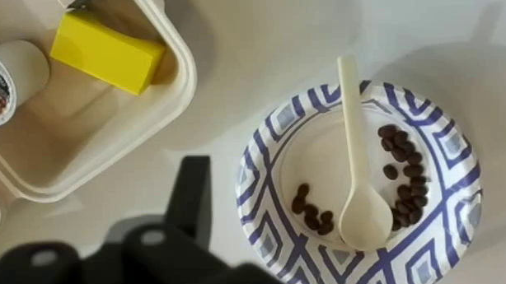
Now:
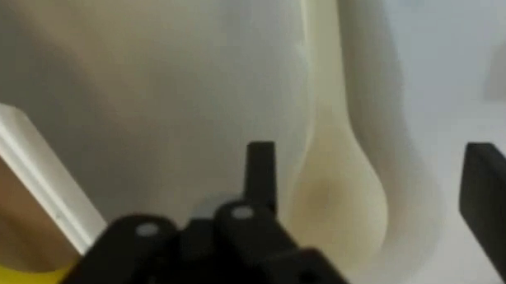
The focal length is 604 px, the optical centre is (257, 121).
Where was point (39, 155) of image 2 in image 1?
out of view
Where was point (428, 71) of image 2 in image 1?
out of view
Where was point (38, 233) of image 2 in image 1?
[136, 25]
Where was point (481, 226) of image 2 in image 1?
on the gripper
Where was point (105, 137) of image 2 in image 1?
out of view
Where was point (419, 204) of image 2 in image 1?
[349, 8]
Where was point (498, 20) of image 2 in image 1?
out of view
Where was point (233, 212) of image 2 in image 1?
on the gripper
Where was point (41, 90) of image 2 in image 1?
out of view
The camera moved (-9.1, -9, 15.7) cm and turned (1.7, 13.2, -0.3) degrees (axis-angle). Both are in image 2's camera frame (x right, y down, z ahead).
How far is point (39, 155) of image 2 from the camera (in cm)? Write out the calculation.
Same point in image 1: out of view, so can't triangulate
Depth by eye ~ 16.1 cm
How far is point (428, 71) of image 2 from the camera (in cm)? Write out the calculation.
Same point in image 1: out of view, so can't triangulate
Depth by eye ~ 21.2 cm
